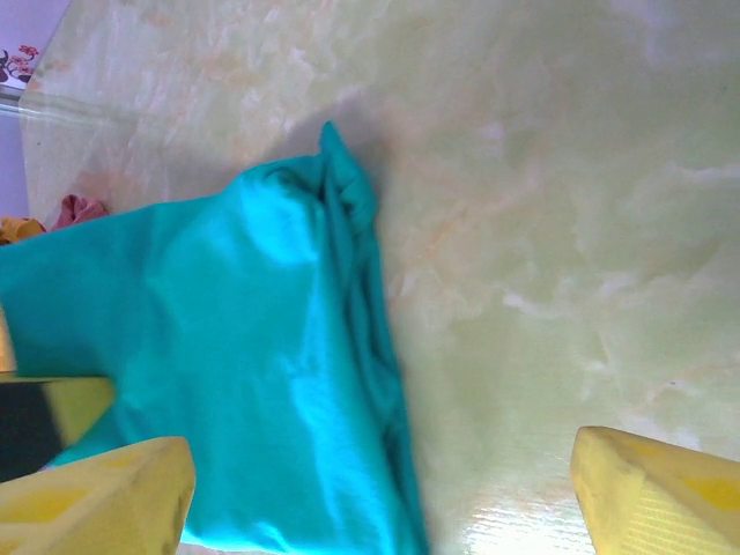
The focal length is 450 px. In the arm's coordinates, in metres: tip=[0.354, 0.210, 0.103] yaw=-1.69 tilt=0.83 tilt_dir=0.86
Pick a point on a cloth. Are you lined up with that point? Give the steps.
Cloth: at (229, 312)
Going straight down, the gripper lands at: (547, 377)
Gap right in the image ≈ -0.137 m
Gap up in the image ≈ 0.021 m
Image right, in the arm's axes = (cos(yaw), sin(yaw)) = (cos(-1.69), sin(-1.69)) = (-0.119, -0.993)
Image up, in the arm's axes = (-sin(yaw), cos(yaw)) = (0.993, -0.119)
Move = gap right × image right + gap up × image up = -0.137 × (-0.119, -0.993) + 0.021 × (0.993, -0.119) = (0.037, 0.134) m
Target = tip + move = (0.354, 0.210) + (0.037, 0.134) = (0.391, 0.344) m
Length of the move = √(0.037² + 0.134²) = 0.139 m
Lined up (within 0.02 m)? 0.139 ≥ 0.02, so no
